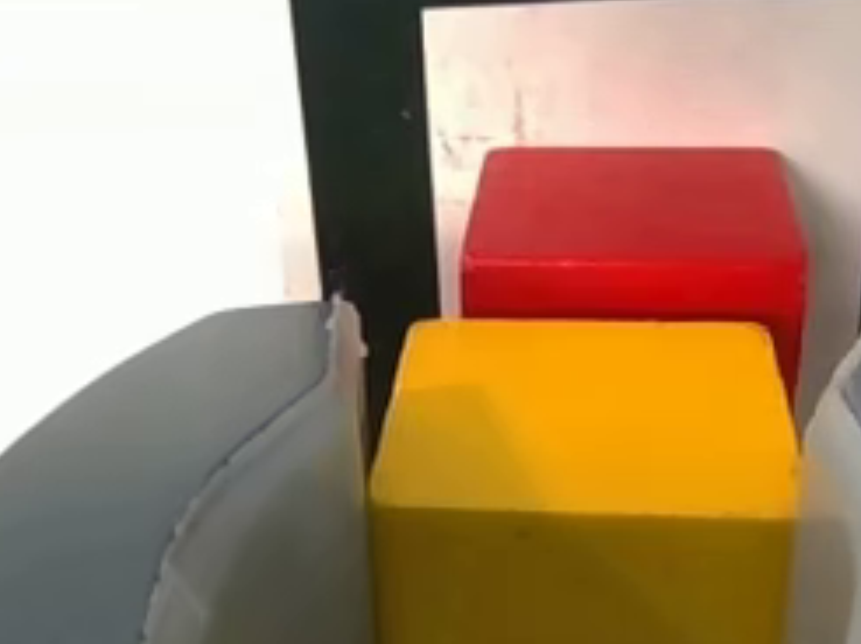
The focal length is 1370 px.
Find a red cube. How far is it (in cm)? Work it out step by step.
Position in the image: (582, 232)
Edges: (477, 199), (806, 280)
Apparent span = √((806 - 477)² + (280 - 199)²) = 339 px
Physical span ≈ 4.3 cm
Distance from the camera = focal length · physical span / apparent span = 1370 · 4.3 / 339 = 17.4 cm
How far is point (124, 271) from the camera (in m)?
0.213
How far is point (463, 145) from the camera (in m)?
0.194
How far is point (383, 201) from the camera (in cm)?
20.1
